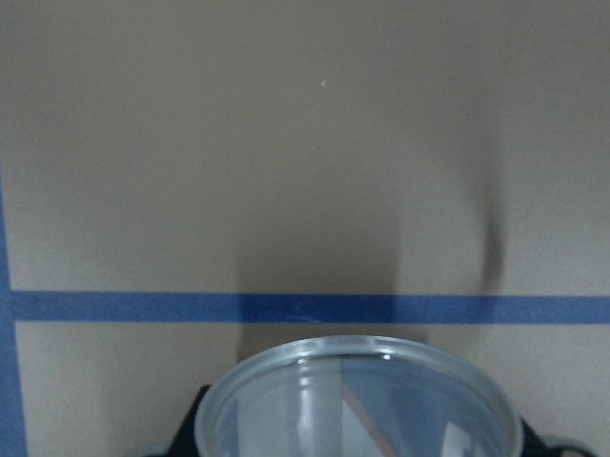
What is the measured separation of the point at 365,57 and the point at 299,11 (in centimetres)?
2.6

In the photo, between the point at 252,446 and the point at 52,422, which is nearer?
the point at 252,446

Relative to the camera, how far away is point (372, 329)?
17.5 centimetres

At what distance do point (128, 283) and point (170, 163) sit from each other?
0.044 metres

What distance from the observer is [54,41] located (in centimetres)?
15.4

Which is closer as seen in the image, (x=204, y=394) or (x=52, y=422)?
(x=204, y=394)

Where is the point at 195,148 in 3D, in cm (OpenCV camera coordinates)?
(-3.7, -2.7, 16.2)

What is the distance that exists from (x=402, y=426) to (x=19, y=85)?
168 mm

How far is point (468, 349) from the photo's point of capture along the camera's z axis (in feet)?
0.586

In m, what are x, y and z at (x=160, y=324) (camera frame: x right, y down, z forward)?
(-0.051, 0.034, 0.170)

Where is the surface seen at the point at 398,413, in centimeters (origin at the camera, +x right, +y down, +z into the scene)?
(3.1, 6.2, 16.1)

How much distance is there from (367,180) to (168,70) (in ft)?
0.248

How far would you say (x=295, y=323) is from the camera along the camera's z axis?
0.569ft

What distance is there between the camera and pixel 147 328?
17.0 cm

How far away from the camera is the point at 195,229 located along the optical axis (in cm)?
16.5

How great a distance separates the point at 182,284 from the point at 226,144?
0.051m

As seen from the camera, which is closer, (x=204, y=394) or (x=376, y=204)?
(x=204, y=394)

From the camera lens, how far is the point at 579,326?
17.9 centimetres

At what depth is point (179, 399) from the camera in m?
0.175

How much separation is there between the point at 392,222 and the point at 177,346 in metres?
0.088

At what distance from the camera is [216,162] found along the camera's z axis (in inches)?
6.41
